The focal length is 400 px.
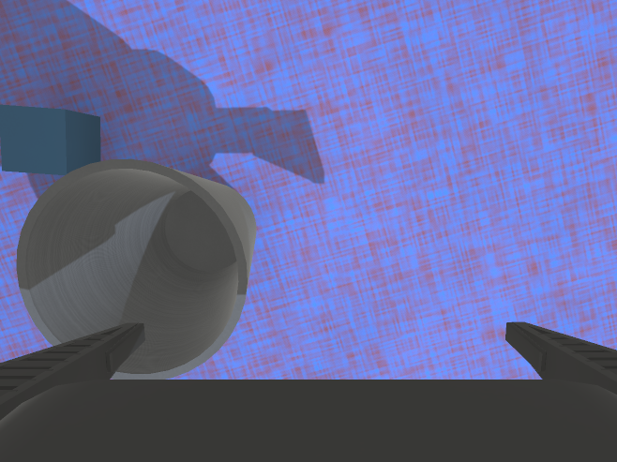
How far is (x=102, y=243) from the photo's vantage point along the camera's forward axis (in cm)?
17.2

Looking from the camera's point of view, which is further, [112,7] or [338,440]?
[112,7]

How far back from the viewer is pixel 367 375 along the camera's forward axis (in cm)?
24.2

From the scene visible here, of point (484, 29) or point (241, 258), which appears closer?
point (241, 258)

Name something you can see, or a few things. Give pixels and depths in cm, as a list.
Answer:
- cube (47, 140): 19.2 cm
- cup (138, 261): 19.6 cm

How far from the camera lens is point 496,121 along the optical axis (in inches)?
8.49

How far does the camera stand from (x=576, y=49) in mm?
209

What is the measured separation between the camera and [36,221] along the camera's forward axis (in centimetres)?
13.2

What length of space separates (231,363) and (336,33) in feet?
0.642

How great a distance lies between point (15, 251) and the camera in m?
0.234

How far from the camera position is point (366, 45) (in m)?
0.211

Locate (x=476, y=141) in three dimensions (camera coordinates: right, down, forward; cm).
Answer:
(9.2, -4.9, 21.8)

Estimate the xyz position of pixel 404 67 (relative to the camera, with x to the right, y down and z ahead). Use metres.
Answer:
(0.051, -0.087, 0.212)

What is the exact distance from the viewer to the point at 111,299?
0.553 ft

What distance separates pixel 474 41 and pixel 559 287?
0.146 metres

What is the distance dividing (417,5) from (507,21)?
48 mm

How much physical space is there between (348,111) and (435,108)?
0.047 metres

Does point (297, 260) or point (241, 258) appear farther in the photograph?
point (297, 260)
